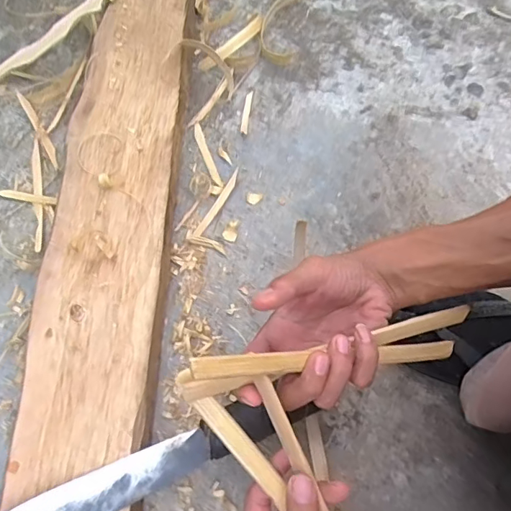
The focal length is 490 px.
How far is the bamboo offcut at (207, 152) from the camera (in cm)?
58.7
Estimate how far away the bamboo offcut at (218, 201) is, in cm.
56.0
